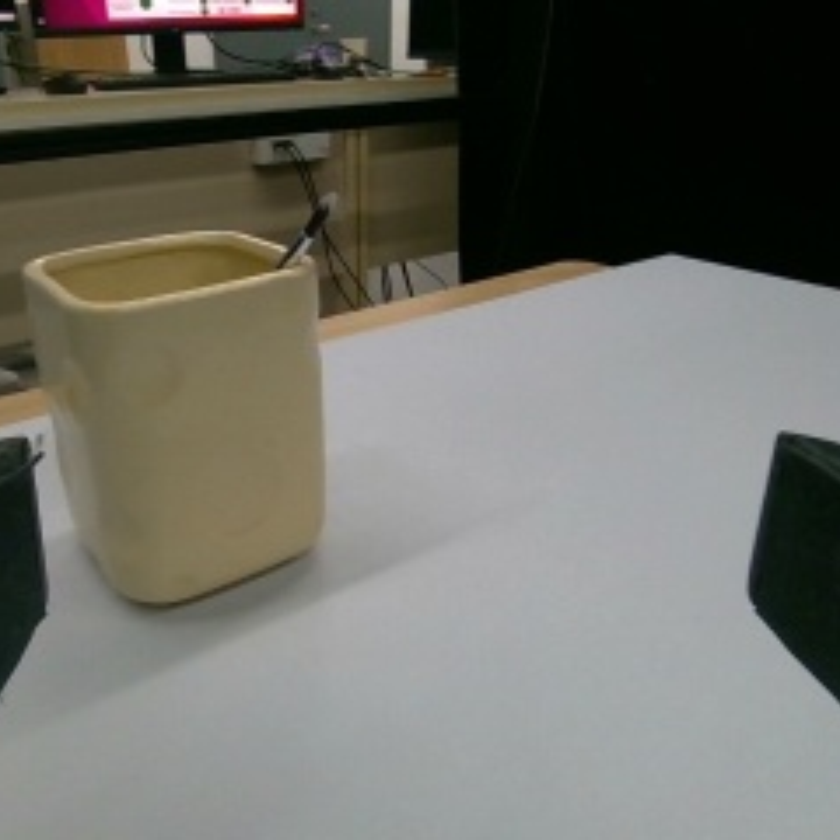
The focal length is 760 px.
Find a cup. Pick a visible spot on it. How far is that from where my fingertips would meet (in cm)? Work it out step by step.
Where the fingertips would meet: pixel (377, 469), depth ≈ 11.4 cm
Cup: pixel (176, 411), depth ≈ 22.8 cm
Forward = object depth - fingertip depth = 22.8 - 11.4 = 11.4 cm
Right of the fingertips ≈ -5.0 cm
Down from the fingertips ≈ -1.0 cm
Straight-line distance = √(forward² + right² + down²) = √(11.4² + (-5.0)² + (-1.0)²) = 12.5 cm
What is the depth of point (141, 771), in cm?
20.3
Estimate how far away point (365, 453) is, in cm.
36.2
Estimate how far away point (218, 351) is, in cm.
22.8
